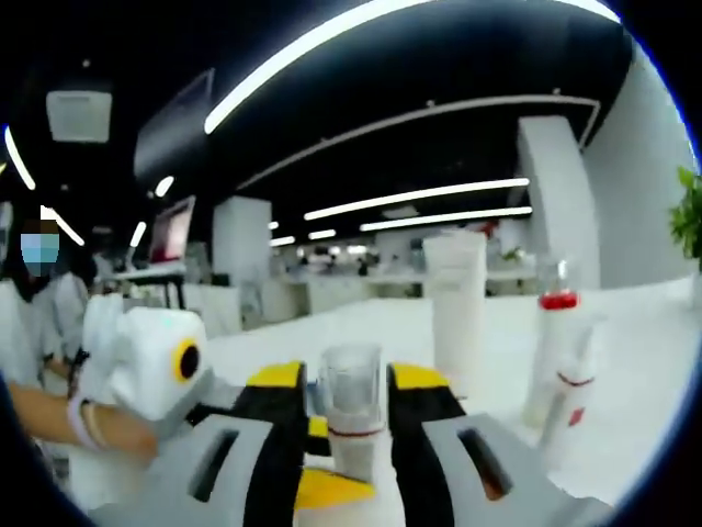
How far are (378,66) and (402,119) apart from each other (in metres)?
0.77

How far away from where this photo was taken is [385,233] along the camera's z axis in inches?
195.51

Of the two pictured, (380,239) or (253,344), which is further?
(380,239)

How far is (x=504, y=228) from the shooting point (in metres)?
3.96

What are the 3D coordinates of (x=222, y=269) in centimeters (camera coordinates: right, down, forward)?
(-235.6, 11.1, 390.4)

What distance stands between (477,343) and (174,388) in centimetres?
23.2

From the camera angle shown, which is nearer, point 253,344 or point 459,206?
point 253,344

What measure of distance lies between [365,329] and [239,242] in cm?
393.5

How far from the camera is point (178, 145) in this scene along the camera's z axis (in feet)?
1.91

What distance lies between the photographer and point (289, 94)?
2.11 metres

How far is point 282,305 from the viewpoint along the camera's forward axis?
3.47 m

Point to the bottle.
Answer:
(352, 452)

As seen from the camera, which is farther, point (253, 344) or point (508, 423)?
point (253, 344)

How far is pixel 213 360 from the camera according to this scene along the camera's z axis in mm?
373

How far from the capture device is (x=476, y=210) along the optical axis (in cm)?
422.8

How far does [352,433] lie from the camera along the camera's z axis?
0.307 feet

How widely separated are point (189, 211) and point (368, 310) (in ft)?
2.45

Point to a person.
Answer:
(44,318)

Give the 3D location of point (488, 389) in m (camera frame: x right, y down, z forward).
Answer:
(0.183, 0.164, 0.232)
